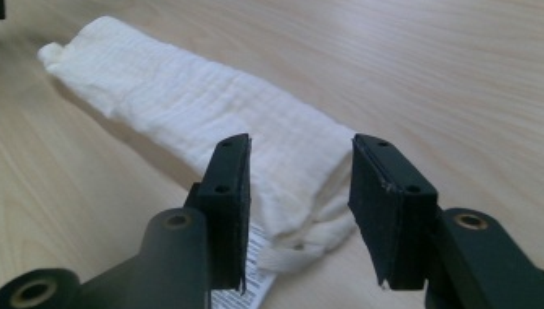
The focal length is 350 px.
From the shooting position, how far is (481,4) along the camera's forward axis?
0.833 ft

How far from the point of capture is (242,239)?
77 mm

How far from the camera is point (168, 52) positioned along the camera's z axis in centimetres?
24.2

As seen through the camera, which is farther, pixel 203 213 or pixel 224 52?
pixel 224 52

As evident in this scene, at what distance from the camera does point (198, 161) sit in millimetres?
177

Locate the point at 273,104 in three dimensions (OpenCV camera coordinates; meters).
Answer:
(0.001, -0.027, 0.189)

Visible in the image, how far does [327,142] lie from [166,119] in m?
0.091

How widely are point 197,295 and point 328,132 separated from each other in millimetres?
127

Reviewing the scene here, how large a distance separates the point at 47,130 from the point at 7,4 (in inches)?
12.15

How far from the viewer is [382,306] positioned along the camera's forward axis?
0.482 ft

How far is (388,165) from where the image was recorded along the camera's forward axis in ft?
0.274

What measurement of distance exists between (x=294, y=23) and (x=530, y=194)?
20.1cm

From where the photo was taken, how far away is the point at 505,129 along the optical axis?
0.610 feet

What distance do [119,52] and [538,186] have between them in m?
0.275

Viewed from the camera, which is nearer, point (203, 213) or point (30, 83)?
point (203, 213)

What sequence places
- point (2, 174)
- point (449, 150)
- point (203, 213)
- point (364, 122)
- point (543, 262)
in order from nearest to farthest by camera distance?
point (203, 213)
point (543, 262)
point (449, 150)
point (364, 122)
point (2, 174)

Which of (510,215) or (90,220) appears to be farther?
(90,220)

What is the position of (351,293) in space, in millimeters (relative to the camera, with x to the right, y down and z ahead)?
(34, 59, 152)

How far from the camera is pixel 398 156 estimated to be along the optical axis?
0.288 feet

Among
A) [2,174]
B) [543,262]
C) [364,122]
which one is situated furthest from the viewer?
[2,174]

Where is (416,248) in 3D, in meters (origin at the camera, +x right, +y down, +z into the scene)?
(0.030, 0.020, 0.075)

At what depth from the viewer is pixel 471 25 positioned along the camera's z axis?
0.242 metres
